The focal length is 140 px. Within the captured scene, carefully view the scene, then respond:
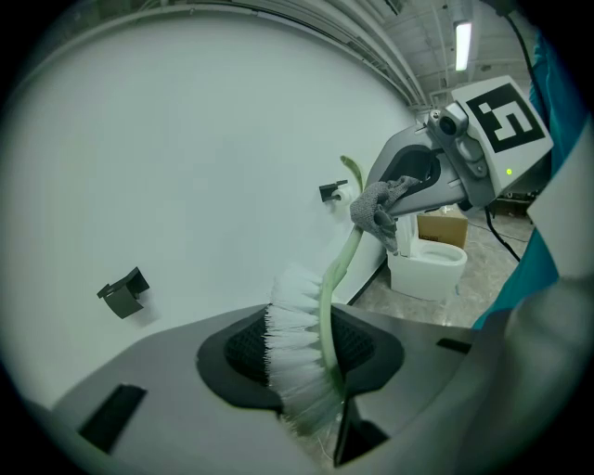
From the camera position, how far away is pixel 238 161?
535mm

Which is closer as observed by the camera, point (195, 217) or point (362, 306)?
point (195, 217)

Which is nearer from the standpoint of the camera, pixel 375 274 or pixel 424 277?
pixel 424 277

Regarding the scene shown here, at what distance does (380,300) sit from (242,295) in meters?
1.23

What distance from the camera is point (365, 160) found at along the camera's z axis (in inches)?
42.02

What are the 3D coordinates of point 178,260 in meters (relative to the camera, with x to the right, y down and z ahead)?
(-0.459, 0.093, 0.448)

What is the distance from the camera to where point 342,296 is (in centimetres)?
109.8

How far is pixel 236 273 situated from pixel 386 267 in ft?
5.30

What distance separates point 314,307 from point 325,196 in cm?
79.7

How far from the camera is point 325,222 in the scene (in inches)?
33.91

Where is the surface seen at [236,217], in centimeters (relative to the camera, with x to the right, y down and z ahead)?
(-25.5, -8.0, 56.4)

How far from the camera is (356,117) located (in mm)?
961

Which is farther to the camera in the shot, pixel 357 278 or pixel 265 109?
pixel 357 278

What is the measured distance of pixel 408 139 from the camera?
0.10 metres

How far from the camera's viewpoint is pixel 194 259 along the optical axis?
0.48 metres

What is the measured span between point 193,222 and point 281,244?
0.41m

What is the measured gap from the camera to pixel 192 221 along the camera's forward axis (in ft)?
1.53
